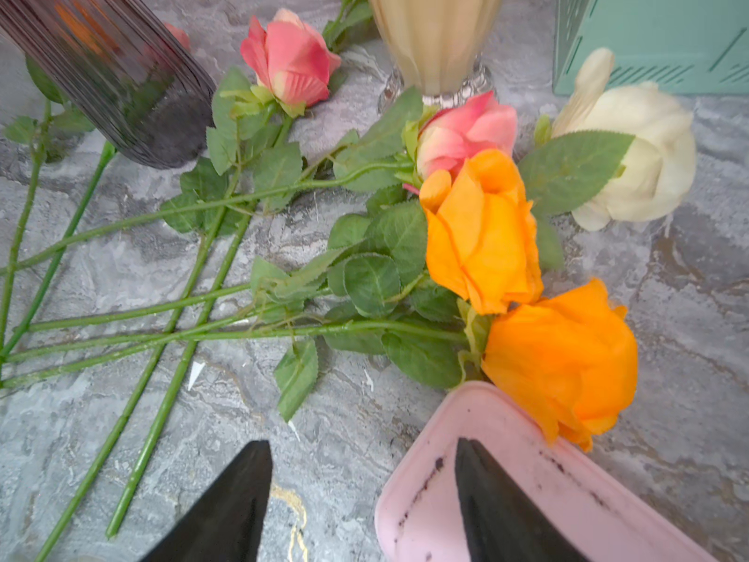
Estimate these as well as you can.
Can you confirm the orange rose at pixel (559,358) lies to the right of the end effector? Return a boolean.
True
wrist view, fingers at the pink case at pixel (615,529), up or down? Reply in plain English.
Go down to aim at the pink case at pixel (615,529).
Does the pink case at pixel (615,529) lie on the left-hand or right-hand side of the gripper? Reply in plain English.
Right for the pink case at pixel (615,529).
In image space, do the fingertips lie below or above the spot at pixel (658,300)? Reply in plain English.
The fingertips appear below the spot at pixel (658,300) in the picture.
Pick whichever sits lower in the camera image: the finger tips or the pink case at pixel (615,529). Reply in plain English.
In the camera image, the pink case at pixel (615,529) appears lower than the finger tips.
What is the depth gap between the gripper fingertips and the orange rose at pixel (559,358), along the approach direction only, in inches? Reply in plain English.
The orange rose at pixel (559,358) is 1.6 in ahead.
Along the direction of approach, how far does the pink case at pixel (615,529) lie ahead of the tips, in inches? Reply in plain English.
0.4 in forward.
